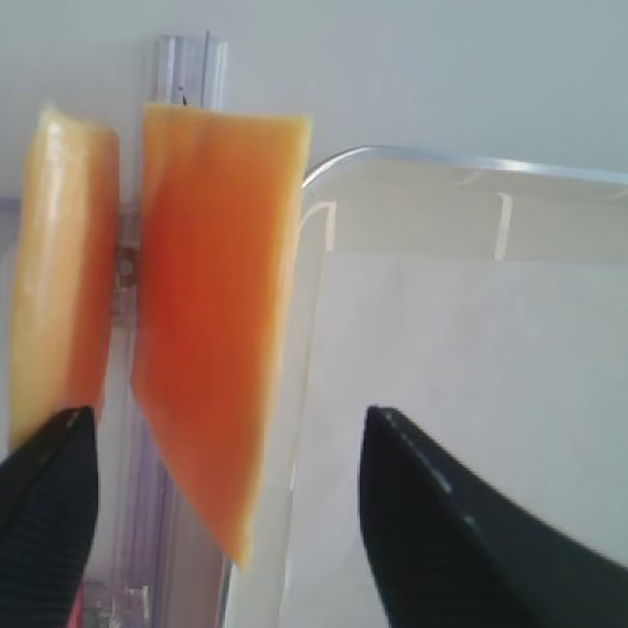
Question: Distance and direction, both horizontal and vertical, from the gripper's aim to the slice at <224, 175>? Roughly is fine.
Answer: Left 0 centimetres / up 4 centimetres.

